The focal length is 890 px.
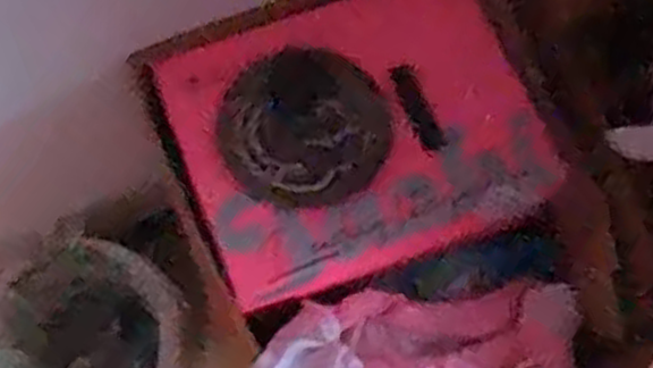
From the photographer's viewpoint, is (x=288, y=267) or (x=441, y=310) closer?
(x=288, y=267)

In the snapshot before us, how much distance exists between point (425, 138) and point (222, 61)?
185 mm

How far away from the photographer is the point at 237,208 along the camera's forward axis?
2.408 feet

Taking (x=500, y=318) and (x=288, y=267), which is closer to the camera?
(x=288, y=267)

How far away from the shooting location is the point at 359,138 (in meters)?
0.756

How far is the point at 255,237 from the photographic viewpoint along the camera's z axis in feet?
2.380

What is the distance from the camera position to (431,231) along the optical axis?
0.755 metres

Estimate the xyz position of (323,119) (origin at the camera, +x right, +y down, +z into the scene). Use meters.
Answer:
(-0.003, -0.055, 0.763)

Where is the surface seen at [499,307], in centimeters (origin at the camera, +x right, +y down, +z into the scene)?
(15.4, 10.9, 79.7)

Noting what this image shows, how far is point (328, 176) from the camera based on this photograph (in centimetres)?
74.3

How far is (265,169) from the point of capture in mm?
747

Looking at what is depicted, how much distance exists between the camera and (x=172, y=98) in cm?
75.0

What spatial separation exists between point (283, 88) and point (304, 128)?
0.041 metres

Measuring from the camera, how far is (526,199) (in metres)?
0.777

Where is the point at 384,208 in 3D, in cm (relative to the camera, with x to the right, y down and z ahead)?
(4.8, 2.0, 73.2)

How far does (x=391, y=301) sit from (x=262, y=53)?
9.56 inches

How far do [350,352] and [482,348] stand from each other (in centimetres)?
12.7

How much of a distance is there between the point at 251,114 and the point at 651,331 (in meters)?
0.389

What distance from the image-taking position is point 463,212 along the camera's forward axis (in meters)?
0.755

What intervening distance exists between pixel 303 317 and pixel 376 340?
6.8cm
